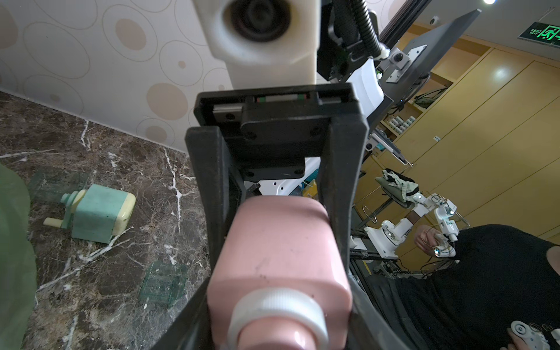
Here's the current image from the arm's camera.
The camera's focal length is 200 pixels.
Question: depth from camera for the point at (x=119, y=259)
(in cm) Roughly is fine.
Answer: around 33 cm

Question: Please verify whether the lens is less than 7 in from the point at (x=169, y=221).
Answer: no

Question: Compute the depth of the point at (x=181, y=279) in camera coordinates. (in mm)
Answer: around 370 mm

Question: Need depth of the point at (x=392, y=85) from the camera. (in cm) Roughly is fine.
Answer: around 64 cm

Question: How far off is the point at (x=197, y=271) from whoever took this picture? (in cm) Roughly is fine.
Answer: around 40 cm

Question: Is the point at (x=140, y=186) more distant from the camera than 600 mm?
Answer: no

